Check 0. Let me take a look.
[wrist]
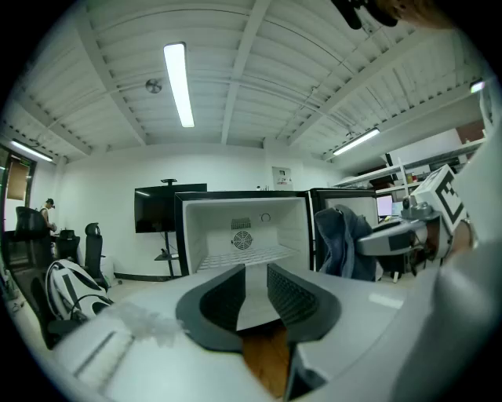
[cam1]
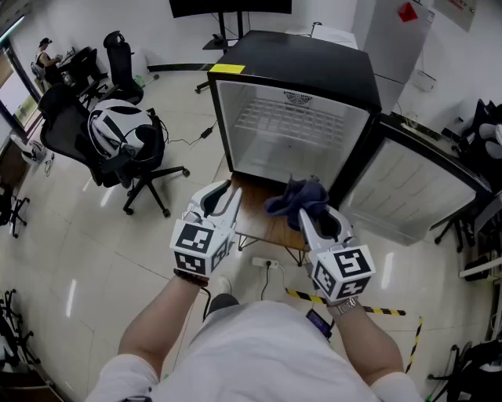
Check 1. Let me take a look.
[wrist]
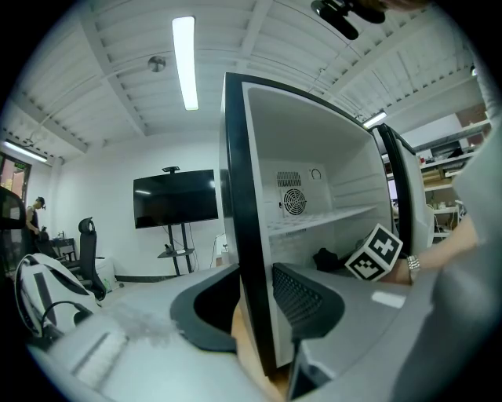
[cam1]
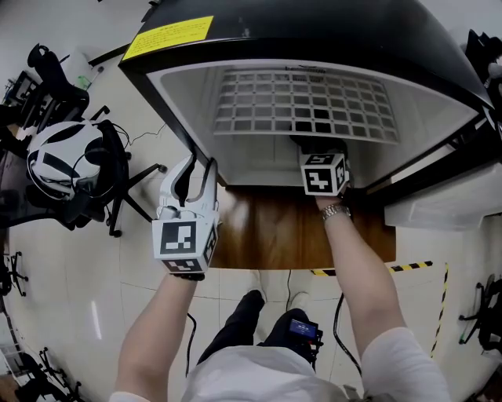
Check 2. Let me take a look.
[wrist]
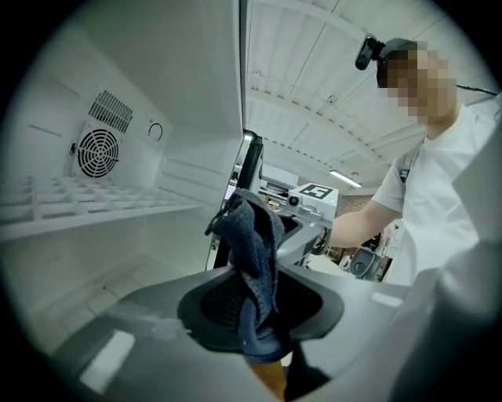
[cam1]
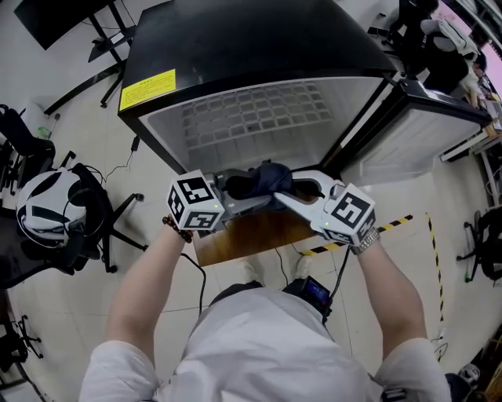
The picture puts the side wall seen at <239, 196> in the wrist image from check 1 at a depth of 0.10 m.
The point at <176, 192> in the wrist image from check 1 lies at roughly 1.47 m from the camera.
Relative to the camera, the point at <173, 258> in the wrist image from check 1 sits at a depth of 1.62 m.
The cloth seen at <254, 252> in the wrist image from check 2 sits 0.08 m from the camera.
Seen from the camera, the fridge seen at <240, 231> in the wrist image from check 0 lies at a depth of 0.51 m.
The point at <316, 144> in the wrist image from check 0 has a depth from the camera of 2.69 m.
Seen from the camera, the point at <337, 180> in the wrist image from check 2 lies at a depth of 3.60 m.
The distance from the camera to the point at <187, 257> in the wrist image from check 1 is 1.66 m.
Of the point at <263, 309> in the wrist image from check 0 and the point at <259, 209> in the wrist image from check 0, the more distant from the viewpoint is the point at <259, 209> in the wrist image from check 0.
